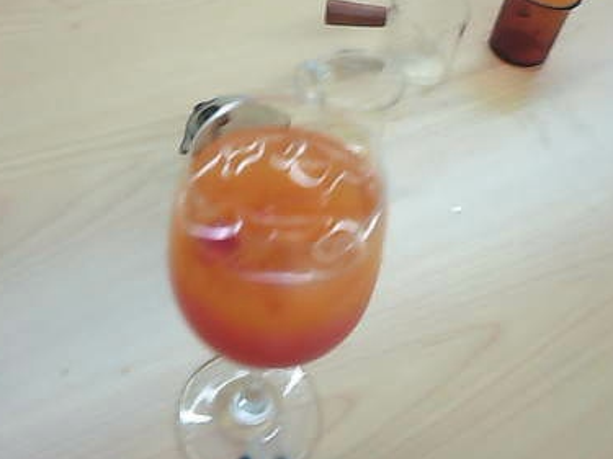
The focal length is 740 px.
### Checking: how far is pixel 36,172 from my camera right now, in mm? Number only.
473

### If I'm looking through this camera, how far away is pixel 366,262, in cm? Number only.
24.4

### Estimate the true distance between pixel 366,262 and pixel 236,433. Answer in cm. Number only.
17.9

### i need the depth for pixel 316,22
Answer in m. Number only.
0.593

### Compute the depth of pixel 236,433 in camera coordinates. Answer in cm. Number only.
38.7

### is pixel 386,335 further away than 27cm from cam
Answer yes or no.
Yes

